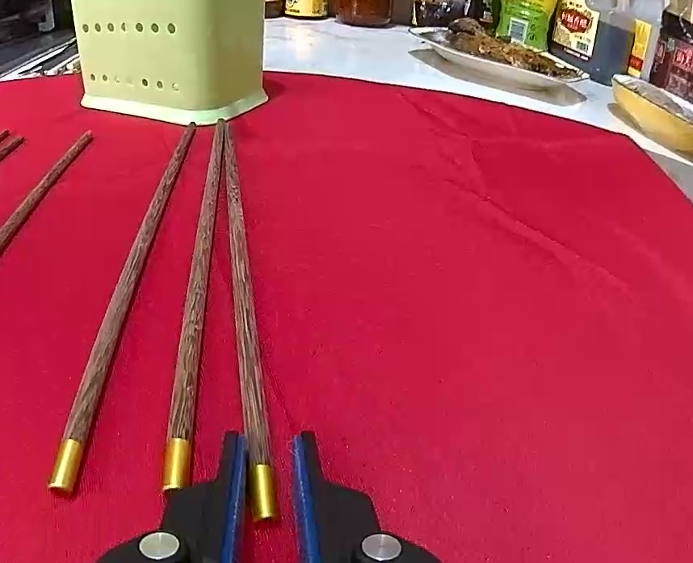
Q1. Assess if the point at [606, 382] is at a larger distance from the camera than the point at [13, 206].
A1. No

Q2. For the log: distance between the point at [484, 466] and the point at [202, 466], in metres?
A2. 0.081 meters

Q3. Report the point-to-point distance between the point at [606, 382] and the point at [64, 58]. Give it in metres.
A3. 0.608 meters

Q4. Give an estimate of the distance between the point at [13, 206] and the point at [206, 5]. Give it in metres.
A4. 0.166 meters

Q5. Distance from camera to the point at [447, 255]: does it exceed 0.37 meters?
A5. No

